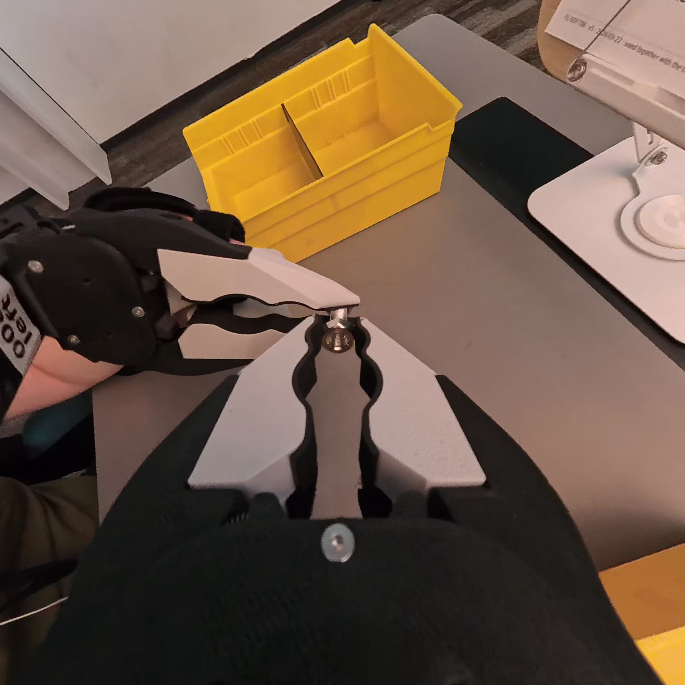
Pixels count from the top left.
Q: The silver bolt near <339, 314> — depth in centimeters? Answer in a sentence.
A: The image puts the silver bolt near <339, 314> at a depth of 15.8 centimetres.
Q: how far the yellow bin near <333, 159> from the spot at pixel <505, 356>
Use centimeters. Answer in a sentence.
A: The vector from the yellow bin near <333, 159> to the spot at pixel <505, 356> has a length of 37.4 centimetres.
Q: Compute the depth of the spot at pixel <529, 646> in camera coordinates. Use centimeters. Answer in a sentence.
A: Along the camera's viewing axis, the spot at pixel <529, 646> is 4.0 centimetres out.
Q: Say the depth of the spot at pixel <320, 1>. Use centimeters. Answer in a sentence.
A: The spot at pixel <320, 1> appears at a camera distance of 201.3 centimetres.
Q: Tell which is farther away: the spot at pixel <383, 307> or the yellow bin near <333, 159>. Answer in a sentence.
A: Comparing the yellow bin near <333, 159> and the spot at pixel <383, 307>, the more distant object is the yellow bin near <333, 159>.
